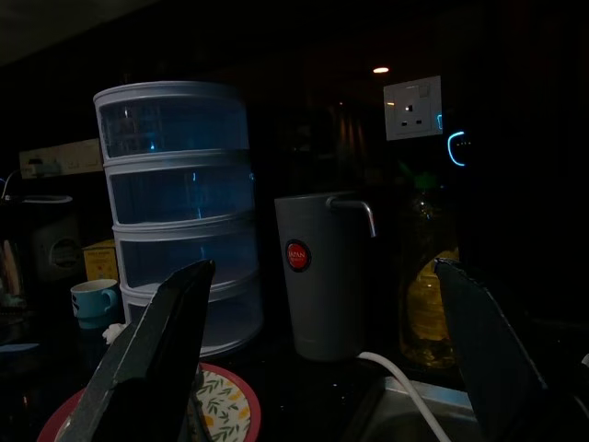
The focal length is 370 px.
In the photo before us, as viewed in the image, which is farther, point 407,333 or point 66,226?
point 66,226

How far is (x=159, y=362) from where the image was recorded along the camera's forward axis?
0.068 m

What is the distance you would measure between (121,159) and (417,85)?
459 mm

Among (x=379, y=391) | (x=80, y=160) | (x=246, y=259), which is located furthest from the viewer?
(x=80, y=160)

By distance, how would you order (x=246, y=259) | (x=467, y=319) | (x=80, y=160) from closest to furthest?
(x=467, y=319) < (x=246, y=259) < (x=80, y=160)

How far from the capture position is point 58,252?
2.788 feet

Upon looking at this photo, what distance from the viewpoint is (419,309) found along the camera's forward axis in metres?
0.509

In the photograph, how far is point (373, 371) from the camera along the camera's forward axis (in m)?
0.524

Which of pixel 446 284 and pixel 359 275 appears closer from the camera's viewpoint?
pixel 446 284

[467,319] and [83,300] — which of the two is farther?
[83,300]

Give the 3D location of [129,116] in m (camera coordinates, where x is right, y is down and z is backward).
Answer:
(-0.255, -0.136, -0.567)

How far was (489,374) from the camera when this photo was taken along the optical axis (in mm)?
78

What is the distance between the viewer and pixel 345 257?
52.7cm

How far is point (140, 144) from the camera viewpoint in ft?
1.865

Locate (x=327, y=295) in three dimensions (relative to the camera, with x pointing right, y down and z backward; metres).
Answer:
(0.042, 0.125, -0.530)

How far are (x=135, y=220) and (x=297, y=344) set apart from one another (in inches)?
12.59

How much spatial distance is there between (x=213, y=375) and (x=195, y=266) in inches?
17.37

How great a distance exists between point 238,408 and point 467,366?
0.392 metres

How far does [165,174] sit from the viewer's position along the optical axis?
58.1cm

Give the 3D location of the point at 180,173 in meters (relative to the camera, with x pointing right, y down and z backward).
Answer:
(-0.183, -0.052, -0.587)

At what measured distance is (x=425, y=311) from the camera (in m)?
0.505

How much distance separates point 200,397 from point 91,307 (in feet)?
1.435

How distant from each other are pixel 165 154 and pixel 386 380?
0.449m
